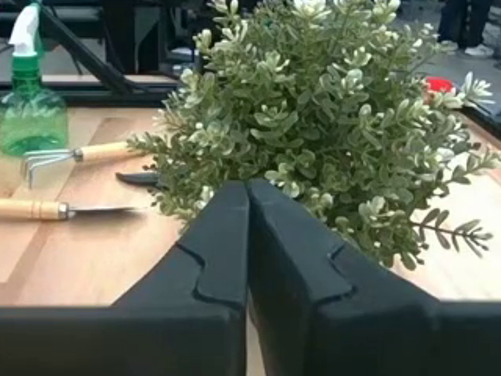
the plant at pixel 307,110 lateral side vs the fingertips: right
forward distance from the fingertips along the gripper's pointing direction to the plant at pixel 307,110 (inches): 5.2
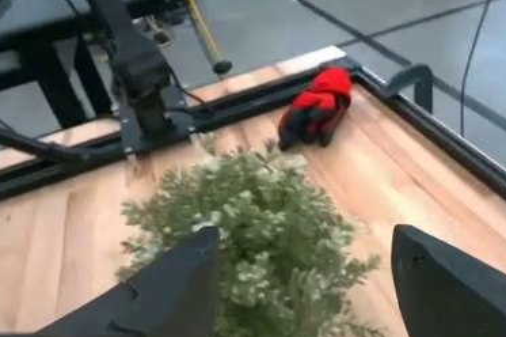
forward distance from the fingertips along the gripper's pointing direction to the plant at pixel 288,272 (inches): 5.3
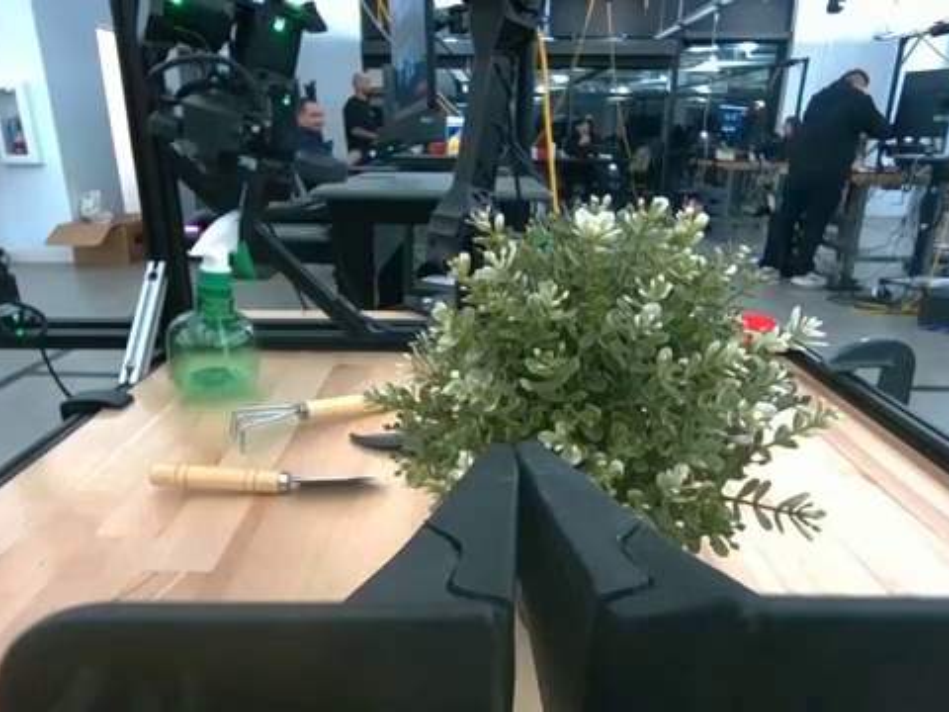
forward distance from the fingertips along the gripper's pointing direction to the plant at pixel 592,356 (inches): 5.2
